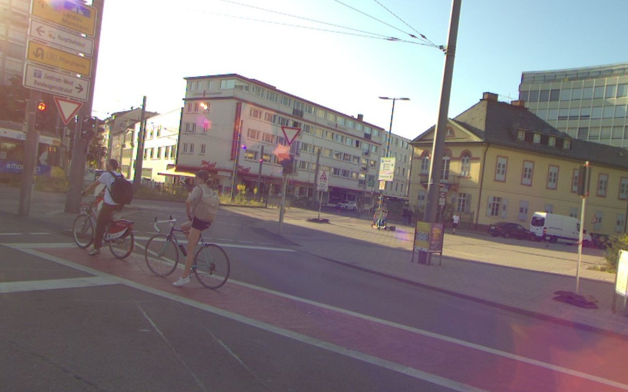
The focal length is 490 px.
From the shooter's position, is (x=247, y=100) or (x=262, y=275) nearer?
(x=262, y=275)

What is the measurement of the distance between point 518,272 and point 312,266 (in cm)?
732

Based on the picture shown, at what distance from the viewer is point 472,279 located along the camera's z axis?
12602 millimetres

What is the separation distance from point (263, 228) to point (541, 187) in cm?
4088

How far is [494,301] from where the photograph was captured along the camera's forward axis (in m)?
9.83

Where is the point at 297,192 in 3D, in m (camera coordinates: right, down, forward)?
(-2.55, -0.62, 77.76)

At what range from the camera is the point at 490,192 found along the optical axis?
5089cm

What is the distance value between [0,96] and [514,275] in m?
45.9

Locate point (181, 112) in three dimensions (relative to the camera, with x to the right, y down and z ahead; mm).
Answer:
(-19240, -11759, 71802)

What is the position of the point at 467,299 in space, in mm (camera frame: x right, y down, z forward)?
(3183, 2081, 10123)

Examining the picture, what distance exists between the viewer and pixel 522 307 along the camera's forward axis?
378 inches

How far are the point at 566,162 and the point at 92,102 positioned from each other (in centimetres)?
5137

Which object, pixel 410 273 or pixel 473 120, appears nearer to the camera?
pixel 410 273

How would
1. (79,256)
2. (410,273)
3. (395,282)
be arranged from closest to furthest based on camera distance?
(79,256) < (395,282) < (410,273)

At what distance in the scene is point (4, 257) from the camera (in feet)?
25.7

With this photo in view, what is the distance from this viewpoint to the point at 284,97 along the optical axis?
73697mm

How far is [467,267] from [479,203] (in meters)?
37.1

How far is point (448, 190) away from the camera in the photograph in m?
53.2

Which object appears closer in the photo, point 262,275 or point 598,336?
point 598,336

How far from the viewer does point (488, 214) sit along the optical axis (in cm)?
5082

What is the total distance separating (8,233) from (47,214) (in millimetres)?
5082

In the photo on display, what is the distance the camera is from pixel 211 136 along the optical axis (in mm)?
67498

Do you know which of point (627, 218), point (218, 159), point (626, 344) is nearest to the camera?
point (626, 344)
